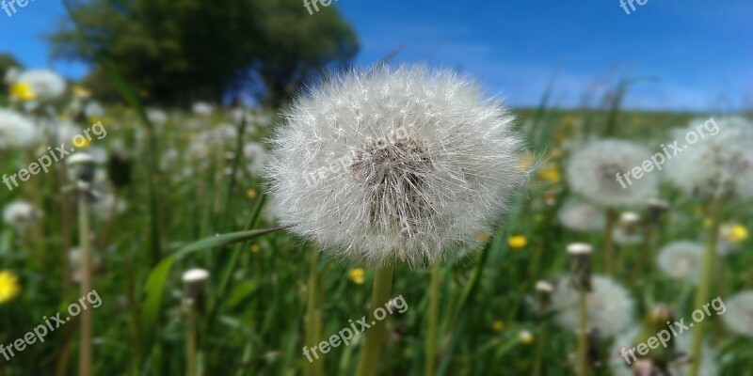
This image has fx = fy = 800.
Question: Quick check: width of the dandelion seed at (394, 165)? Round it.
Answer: Measured across, the dandelion seed at (394, 165) comes to 2 inches.

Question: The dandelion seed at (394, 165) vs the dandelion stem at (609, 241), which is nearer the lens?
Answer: When the dandelion seed at (394, 165) and the dandelion stem at (609, 241) are compared by distance to the camera, the closer is the dandelion seed.

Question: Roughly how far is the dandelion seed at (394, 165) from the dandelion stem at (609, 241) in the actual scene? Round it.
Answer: distance from the dandelion seed at (394, 165) to the dandelion stem at (609, 241) is roughly 8 inches

